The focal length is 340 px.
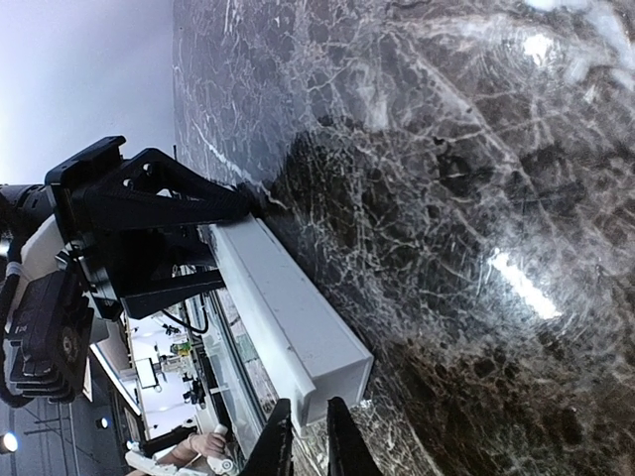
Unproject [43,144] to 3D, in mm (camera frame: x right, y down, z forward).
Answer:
(-540, -193, 528)

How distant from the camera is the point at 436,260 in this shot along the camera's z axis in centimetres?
7.0

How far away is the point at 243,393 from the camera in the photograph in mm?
374

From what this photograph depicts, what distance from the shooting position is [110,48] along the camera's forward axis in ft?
1.56

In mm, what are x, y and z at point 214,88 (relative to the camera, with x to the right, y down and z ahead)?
(-70, -113, 232)

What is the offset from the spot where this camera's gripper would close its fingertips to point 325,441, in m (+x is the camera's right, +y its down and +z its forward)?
(0.009, 0.055, 0.063)

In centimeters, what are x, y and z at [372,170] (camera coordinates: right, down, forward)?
(1.6, -1.7, 8.4)

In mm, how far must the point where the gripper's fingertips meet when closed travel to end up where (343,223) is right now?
58

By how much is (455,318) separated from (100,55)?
2.224 feet

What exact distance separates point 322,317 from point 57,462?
484.7 centimetres

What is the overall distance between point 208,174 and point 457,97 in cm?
28.1

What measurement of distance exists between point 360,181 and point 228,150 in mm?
153

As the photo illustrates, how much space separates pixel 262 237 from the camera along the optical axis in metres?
0.15

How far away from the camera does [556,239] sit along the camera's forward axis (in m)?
0.04

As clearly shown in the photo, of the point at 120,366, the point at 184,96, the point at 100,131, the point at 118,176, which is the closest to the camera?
the point at 118,176

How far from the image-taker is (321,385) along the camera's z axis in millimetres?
93

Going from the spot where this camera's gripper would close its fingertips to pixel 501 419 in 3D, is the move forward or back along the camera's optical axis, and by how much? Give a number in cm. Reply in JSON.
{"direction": "back", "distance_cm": 3.7}

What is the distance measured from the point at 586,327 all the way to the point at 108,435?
516.5cm

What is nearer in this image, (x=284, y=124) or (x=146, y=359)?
(x=284, y=124)

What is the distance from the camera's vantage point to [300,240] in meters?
0.14

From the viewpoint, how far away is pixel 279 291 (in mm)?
123

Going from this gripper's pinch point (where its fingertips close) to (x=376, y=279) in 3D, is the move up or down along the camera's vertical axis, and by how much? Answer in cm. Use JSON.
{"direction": "up", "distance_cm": 4.1}

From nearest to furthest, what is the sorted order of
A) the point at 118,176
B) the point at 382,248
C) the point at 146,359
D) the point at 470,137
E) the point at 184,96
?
the point at 470,137
the point at 382,248
the point at 118,176
the point at 184,96
the point at 146,359

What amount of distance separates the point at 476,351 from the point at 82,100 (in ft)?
2.34

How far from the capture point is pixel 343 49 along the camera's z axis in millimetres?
83

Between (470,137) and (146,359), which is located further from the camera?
(146,359)
